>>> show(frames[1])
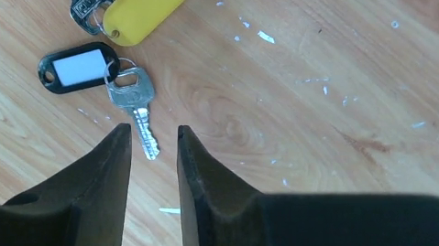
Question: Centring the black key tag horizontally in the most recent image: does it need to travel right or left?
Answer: right

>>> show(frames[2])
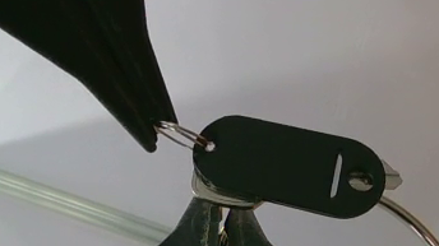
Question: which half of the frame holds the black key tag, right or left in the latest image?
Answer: right

